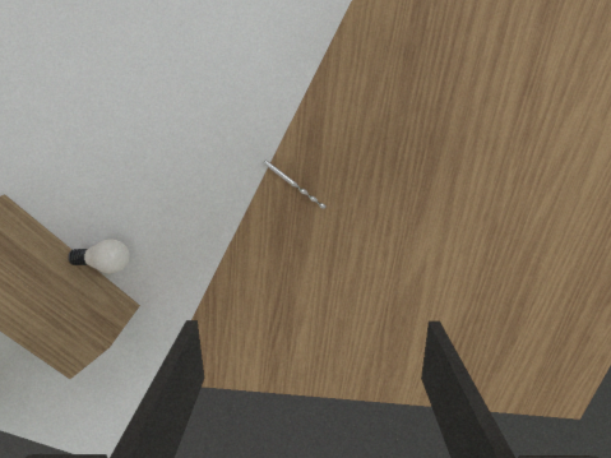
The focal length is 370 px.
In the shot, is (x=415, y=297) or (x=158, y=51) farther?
(x=415, y=297)

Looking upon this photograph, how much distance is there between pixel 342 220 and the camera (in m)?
0.309

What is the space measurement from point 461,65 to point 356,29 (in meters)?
0.079

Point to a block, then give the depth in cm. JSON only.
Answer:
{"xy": [47, 292], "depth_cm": 28.0}

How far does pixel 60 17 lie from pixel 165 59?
0.234ft

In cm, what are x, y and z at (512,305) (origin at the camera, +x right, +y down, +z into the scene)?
(19.2, 7.1, 34.0)

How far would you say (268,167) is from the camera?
29.3cm

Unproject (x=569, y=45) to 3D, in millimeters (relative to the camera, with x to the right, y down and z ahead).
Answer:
(184, -128, 255)

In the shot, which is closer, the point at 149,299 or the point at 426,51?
the point at 426,51

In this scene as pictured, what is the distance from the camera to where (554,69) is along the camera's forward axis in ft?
0.858

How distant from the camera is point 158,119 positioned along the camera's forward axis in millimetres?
279

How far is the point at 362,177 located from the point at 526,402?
307 mm

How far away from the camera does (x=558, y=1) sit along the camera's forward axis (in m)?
0.245

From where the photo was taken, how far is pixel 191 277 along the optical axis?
332 millimetres

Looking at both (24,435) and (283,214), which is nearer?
(283,214)

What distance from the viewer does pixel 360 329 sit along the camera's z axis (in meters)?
0.353

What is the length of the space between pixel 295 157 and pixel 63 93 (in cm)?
17.4

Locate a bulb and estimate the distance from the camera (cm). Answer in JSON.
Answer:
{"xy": [101, 257], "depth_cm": 29.5}

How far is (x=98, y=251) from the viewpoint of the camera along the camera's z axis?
0.296m
